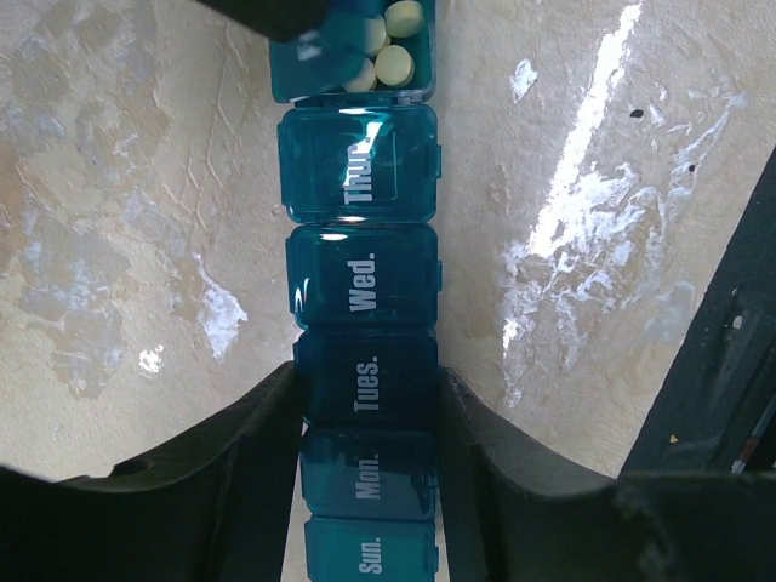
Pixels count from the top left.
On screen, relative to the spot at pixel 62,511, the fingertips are higher.
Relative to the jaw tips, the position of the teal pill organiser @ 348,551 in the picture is lower.
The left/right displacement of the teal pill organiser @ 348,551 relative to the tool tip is 0.6 cm left.
